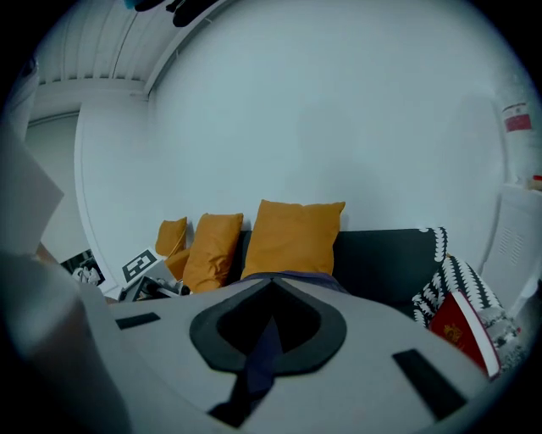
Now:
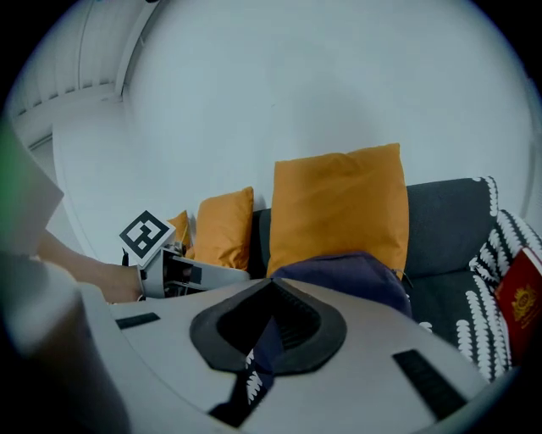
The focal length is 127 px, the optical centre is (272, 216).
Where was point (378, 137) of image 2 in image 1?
[335, 193]
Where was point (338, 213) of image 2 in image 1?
[287, 244]
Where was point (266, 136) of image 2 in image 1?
[258, 179]
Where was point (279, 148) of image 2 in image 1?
[266, 190]
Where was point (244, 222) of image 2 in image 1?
[232, 238]
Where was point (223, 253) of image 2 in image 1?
[212, 258]
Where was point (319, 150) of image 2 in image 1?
[292, 197]
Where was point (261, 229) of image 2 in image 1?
[244, 244]
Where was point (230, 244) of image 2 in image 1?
[219, 252]
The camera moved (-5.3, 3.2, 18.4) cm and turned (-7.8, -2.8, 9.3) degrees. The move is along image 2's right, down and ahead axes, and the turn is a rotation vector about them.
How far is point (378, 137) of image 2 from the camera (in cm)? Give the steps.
Match in image 1: (335, 193)
Lens distortion: too large to triangulate
Estimated depth ≈ 27.9 cm
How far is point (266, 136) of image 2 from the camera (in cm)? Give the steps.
Match in image 1: (258, 179)
Lens distortion: too large to triangulate
Estimated depth ≈ 43.4 cm
